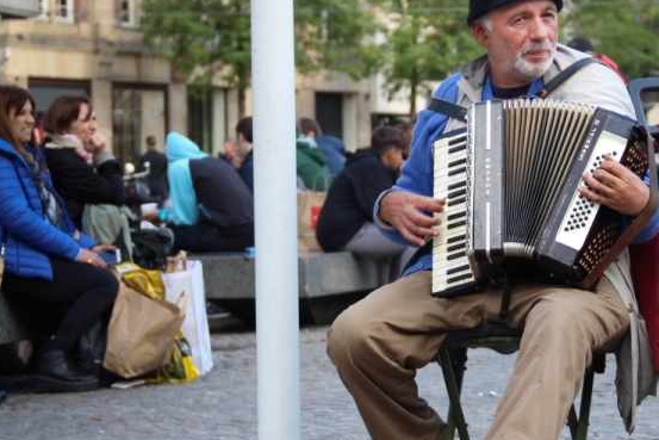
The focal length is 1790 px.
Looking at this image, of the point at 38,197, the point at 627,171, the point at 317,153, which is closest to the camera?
the point at 627,171

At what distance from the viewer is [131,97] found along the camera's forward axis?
48383 mm

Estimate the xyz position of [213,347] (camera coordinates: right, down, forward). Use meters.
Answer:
(-0.76, 0.84, 11.80)

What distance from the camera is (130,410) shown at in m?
8.72

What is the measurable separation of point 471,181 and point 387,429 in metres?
0.77

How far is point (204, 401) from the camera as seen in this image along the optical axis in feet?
29.5

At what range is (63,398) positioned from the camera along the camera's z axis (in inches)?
366

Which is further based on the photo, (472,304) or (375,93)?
(375,93)

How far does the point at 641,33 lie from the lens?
53.7 m

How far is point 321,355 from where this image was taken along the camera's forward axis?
35.6 feet

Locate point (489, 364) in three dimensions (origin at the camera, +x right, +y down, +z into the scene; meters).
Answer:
(0.90, 0.81, 10.02)

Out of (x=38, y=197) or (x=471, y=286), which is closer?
(x=471, y=286)

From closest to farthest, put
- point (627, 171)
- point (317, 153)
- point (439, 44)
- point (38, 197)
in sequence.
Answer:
point (627, 171), point (38, 197), point (317, 153), point (439, 44)

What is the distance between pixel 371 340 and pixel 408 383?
0.22 metres

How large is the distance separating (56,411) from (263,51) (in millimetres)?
3797

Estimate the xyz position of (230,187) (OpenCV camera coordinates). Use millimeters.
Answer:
(-694, -226, 12595)

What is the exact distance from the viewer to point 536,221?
490 cm

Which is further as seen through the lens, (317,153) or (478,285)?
(317,153)

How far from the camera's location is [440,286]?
5089mm

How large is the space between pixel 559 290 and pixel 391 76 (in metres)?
46.6

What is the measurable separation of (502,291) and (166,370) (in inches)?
204

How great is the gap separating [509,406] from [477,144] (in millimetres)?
756

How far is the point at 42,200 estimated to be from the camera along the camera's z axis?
9.66 meters
